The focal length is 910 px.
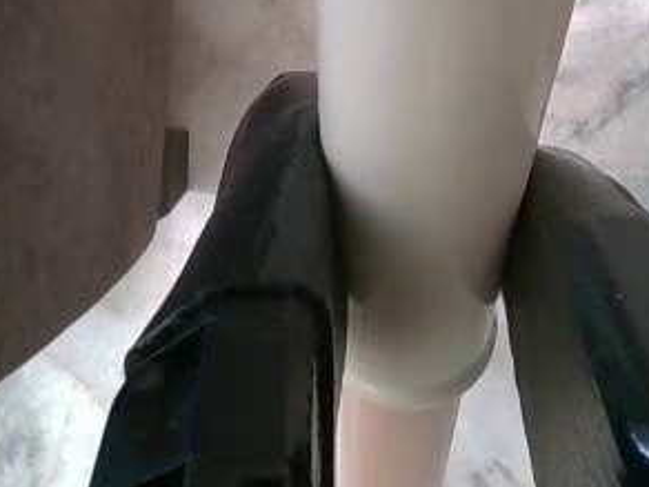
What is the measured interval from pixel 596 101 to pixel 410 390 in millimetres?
529

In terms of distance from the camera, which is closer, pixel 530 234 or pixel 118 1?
pixel 530 234

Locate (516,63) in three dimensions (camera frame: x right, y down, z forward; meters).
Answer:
(0.016, -0.015, 0.071)

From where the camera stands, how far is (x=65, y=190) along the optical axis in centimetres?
45.0

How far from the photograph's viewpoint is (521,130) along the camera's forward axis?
78mm

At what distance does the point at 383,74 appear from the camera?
0.07m

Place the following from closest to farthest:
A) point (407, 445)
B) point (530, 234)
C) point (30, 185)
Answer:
1. point (530, 234)
2. point (407, 445)
3. point (30, 185)

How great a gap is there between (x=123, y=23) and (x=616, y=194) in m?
0.43

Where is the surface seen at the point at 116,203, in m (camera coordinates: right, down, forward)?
(-0.120, -0.023, 0.521)

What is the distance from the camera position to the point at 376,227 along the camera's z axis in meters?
0.09

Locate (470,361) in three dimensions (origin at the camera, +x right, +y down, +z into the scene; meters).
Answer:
(0.018, 0.014, 0.109)

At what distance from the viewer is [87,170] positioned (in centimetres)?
47.0

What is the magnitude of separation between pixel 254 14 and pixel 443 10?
0.62 metres

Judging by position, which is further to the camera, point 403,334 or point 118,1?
point 118,1

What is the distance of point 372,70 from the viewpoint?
7.1 centimetres

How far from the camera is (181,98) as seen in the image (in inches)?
27.35

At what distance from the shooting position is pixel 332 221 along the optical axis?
8.4 cm

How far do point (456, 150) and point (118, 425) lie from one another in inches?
1.40

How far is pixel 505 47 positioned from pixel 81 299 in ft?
1.50

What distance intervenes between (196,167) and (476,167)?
0.64 m

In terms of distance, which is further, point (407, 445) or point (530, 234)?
point (407, 445)

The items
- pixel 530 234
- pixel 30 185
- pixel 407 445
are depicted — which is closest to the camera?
pixel 530 234

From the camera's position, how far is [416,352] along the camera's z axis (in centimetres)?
10.3
